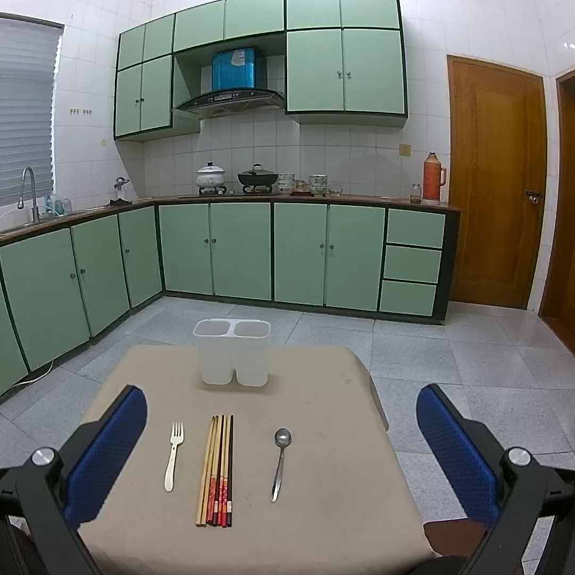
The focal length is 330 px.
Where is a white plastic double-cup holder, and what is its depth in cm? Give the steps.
Location: (228, 344)
Edges: (197, 350), (266, 353)
Apparent span = √((266 − 197)² + (353 − 350)²) = 69 px
Actual span ≈ 13.9 cm
Depth = focal length × actual span ÷ apparent span = 330 × 13.9 ÷ 69 = 66.5 cm
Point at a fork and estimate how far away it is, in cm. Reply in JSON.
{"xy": [175, 441], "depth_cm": 50.4}
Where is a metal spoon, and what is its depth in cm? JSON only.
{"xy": [282, 436], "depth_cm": 52.5}
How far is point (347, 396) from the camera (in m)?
0.64
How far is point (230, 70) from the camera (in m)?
2.01
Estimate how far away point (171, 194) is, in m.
2.83
